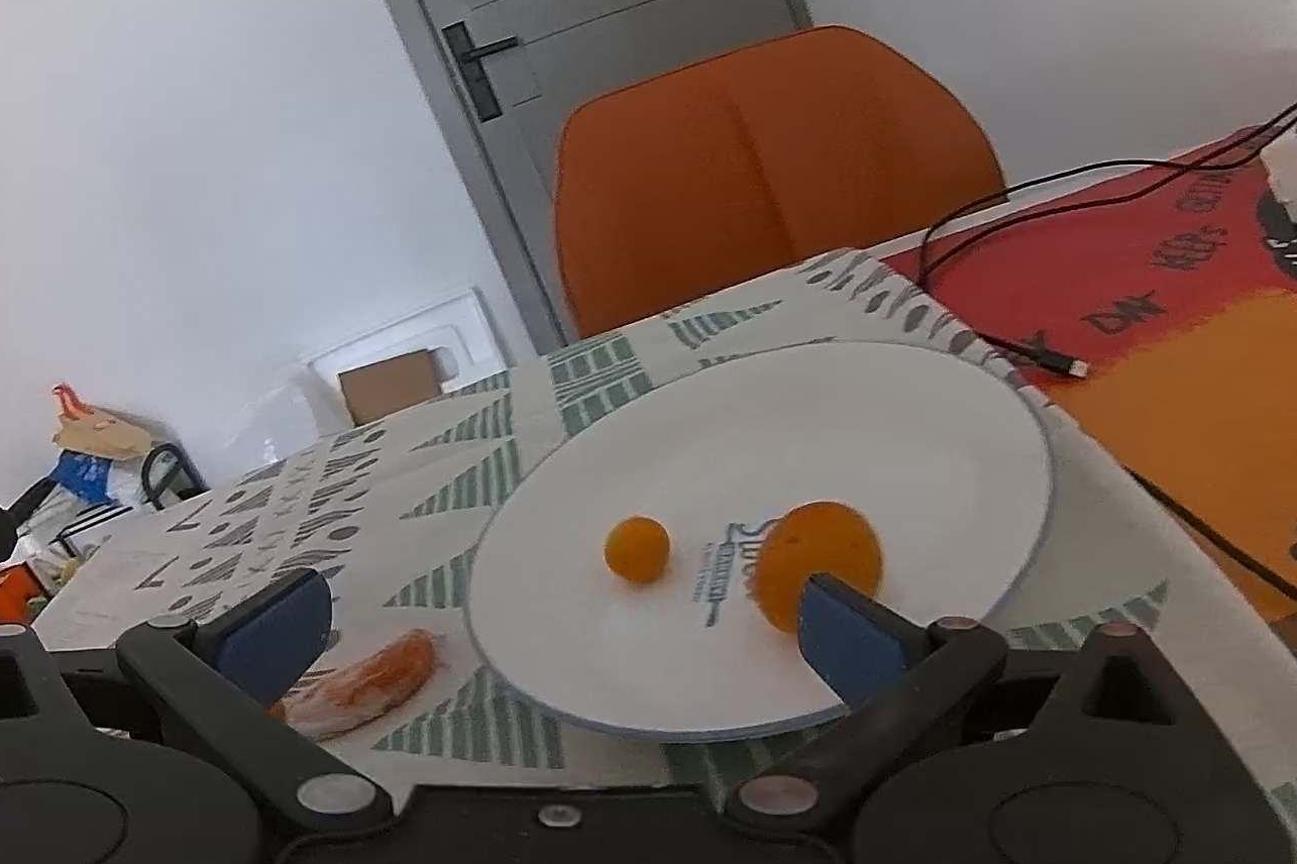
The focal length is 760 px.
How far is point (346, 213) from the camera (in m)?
1.681
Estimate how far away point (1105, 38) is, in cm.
64.7
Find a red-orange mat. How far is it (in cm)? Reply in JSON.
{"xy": [1195, 357], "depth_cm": 25.4}
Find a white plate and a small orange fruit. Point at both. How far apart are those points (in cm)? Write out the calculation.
White plate: at (892, 418), depth ≈ 27.7 cm
Small orange fruit: at (637, 549), depth ≈ 27.3 cm
Gap in the image plane ≈ 11.3 cm
Depth gap = 27.7 − 27.3 = 0.4 cm
Straight-line distance = √(gap in the image plane² + depth gap²) = √(11.3² + 0.4²) = 11.3 cm
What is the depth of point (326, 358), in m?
1.798
